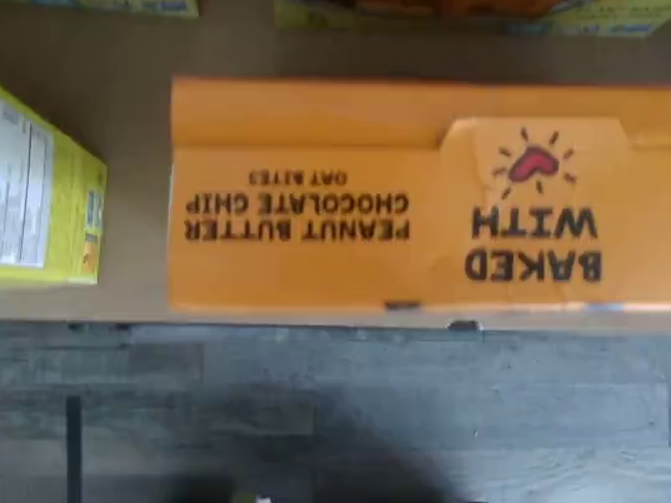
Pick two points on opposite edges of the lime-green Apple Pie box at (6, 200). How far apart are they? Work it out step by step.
Physical span ≈ 4.9 cm
Endpoints: (1, 280), (13, 96)
Span in the image = √((13 - 1)² + (280 - 96)²) = 184 px
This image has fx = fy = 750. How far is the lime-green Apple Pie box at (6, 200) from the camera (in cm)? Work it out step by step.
Depth = focal length · physical span / span in the image = 750 · 4.9 / 184 = 20.0 cm
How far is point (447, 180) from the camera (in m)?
0.16
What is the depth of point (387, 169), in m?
0.16
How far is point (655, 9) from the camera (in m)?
0.28
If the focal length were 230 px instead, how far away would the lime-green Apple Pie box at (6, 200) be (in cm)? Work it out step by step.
Depth = focal length · physical span / span in the image = 230 · 4.9 / 184 = 6.1 cm
